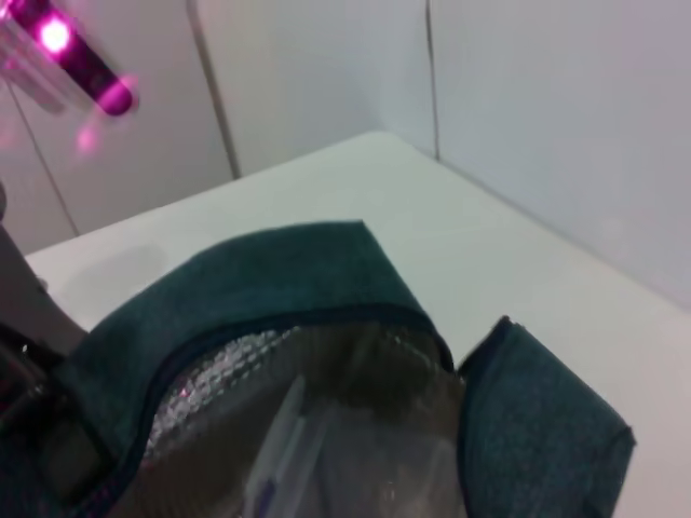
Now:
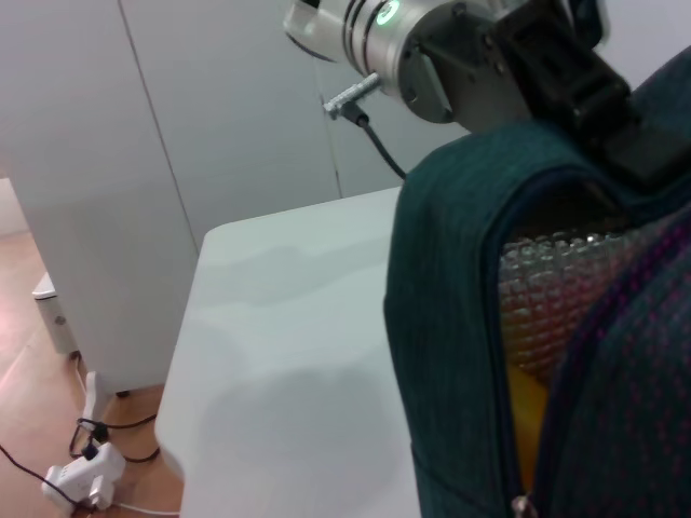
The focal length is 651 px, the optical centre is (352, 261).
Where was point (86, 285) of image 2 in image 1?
out of view
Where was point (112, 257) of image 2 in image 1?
out of view
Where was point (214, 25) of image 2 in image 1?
out of view
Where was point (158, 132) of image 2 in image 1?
out of view
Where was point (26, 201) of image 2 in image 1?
out of view
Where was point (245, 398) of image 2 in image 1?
out of view
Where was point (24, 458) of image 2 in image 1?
out of view
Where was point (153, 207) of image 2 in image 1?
out of view
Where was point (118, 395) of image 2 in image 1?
out of view
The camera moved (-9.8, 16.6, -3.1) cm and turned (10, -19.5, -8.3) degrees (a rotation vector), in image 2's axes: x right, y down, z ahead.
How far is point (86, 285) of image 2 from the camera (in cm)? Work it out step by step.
Same point in image 1: out of view, so can't triangulate
Depth ~ 166.7 cm
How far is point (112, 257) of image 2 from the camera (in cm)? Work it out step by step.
Same point in image 1: out of view, so can't triangulate
Depth ~ 162.7 cm
